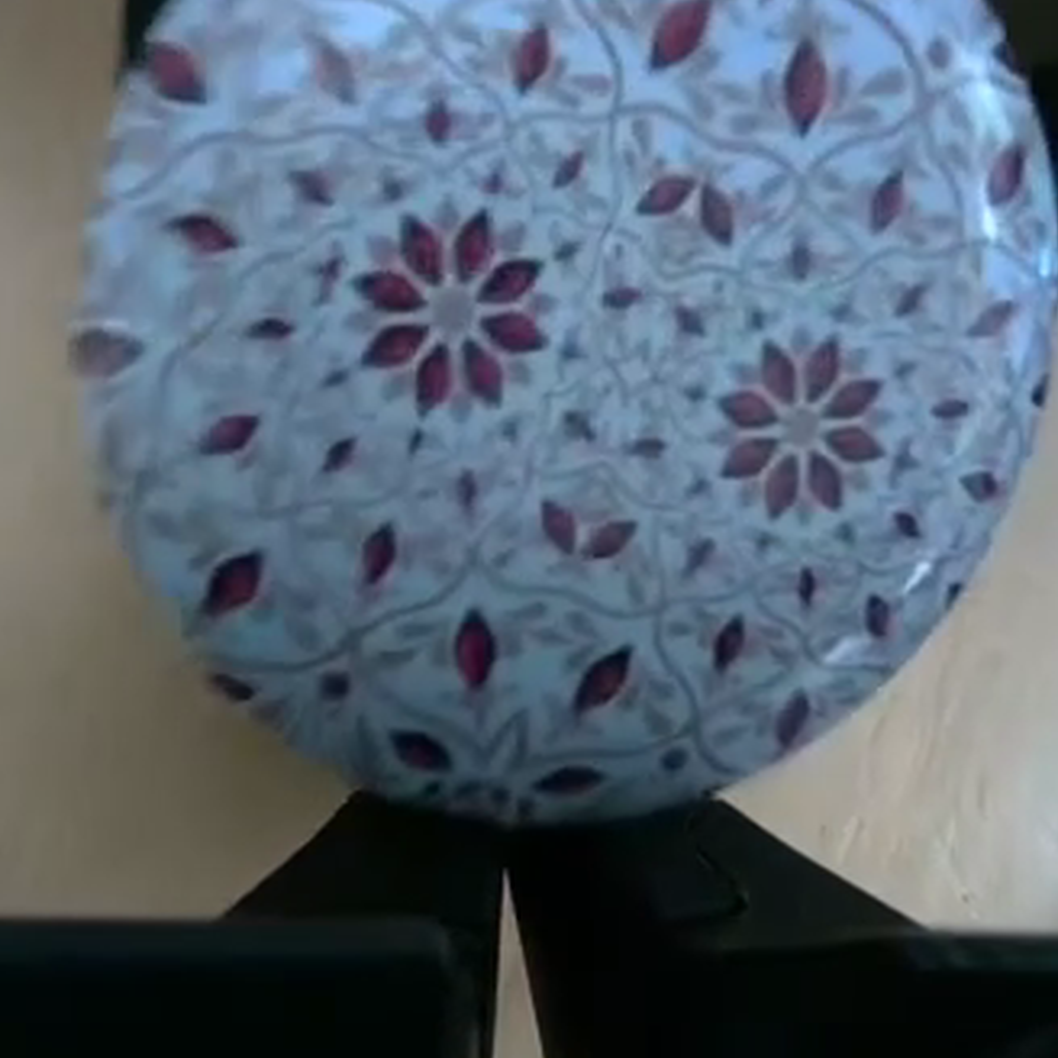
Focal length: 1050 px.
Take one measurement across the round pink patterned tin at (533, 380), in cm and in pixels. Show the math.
Real size ≈ 6.8 cm
Edges: (85, 380), (1043, 380)
Size in pixels = 1043 - 85 = 958 px
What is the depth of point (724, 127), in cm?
6.7
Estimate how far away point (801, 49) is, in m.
0.067
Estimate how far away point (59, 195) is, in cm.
11.2
